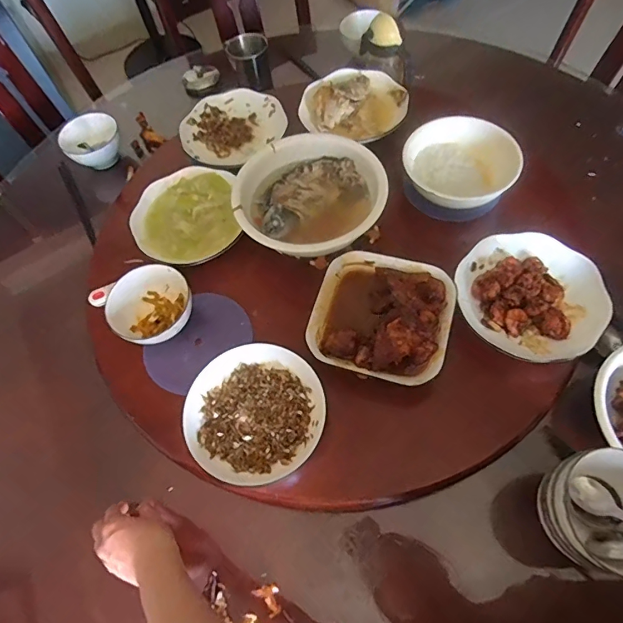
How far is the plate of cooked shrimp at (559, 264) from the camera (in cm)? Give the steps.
Edges: (457, 299), (611, 299)
Real size ≈ 20.5 cm
Size in pixels = 611 − 457 = 154 px
Focal length ≈ 440 px
Distance = focal length × real size ÷ size in pixels = 440 × 20.5 ÷ 154 = 58.6 cm
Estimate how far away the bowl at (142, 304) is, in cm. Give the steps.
Edges: (104, 304), (192, 304)
Real size ≈ 12.1 cm
Size in pixels = 192 − 104 = 88 px
Distance = focal length × real size ÷ size in pixels = 440 × 12.1 ÷ 88 = 60.5 cm
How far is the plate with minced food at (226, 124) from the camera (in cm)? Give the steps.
Edges: (178, 129), (287, 129)
Real size ≈ 19.5 cm
Size in pixels = 287 − 178 = 109 px
Distance = focal length × real size ÷ size in pixels = 440 × 19.5 ÷ 109 = 78.7 cm
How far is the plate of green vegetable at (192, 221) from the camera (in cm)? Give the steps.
Edges: (129, 227), (240, 227)
Real size ≈ 17.7 cm
Size in pixels = 240 − 129 = 111 px
Distance = focal length × real size ÷ size in pixels = 440 × 17.7 ÷ 111 = 70.2 cm
